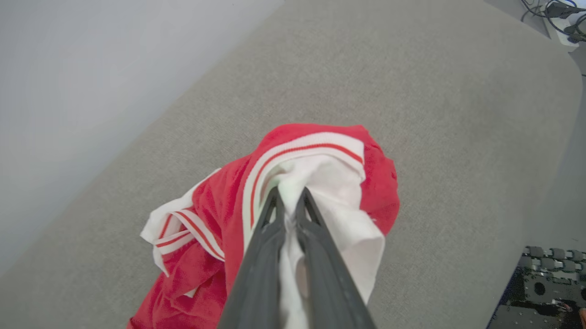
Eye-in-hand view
> What distance is the spot at <43, 106> from the camera at? Report lengths in cm.
30
> Need depth of the spot at <381, 46> from the camera. Report lengths in cm.
37
> Camera distance of the spot at <441, 45>? Report lengths in cm.
38
> the spot at <101, 225> vs the spot at <314, 67>, which is further away
spot at <314, 67>
> In this picture, how far from the camera is the spot at <66, 29>? Report lengths in cm.
28
> What depth would a depth sensor at the camera report for the spot at <107, 14>? Report lengths in cm.
31
> Please estimate how far the spot at <314, 67> lies from the spot at <101, 225>. Report lengths in cm.
37
